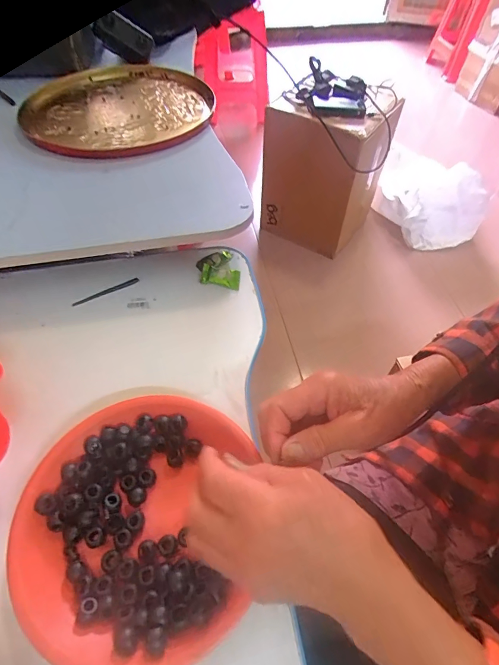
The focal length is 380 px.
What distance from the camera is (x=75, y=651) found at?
0.254 meters

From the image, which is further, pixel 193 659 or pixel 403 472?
pixel 403 472

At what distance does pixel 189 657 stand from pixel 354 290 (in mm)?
1257

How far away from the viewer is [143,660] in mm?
248

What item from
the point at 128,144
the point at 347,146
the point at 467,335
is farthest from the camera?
the point at 347,146

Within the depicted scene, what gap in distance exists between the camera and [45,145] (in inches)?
20.32

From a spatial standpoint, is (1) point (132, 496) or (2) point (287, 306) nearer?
(1) point (132, 496)

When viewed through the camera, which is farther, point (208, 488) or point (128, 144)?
point (128, 144)

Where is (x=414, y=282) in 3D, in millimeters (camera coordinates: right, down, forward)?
(657, -197, 1514)

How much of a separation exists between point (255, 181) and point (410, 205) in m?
1.233

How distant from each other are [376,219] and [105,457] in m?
1.448

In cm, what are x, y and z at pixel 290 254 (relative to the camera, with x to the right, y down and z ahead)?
(14.3, -27.1, 132.1)

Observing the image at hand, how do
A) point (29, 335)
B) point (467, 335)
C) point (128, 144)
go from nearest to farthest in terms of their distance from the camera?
point (467, 335) < point (29, 335) < point (128, 144)

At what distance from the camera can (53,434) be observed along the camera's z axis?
35.3 centimetres

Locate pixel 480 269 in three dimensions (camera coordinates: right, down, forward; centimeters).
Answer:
(98.3, -26.9, 162.0)

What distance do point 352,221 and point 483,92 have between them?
1655 millimetres

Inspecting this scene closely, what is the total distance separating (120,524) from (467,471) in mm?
311

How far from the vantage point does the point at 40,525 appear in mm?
299

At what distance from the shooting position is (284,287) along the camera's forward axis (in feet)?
4.194

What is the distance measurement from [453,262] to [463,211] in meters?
0.205

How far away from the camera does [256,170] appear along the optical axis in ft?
7.649

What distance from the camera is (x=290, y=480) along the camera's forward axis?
240mm

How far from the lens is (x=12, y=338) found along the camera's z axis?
412 millimetres
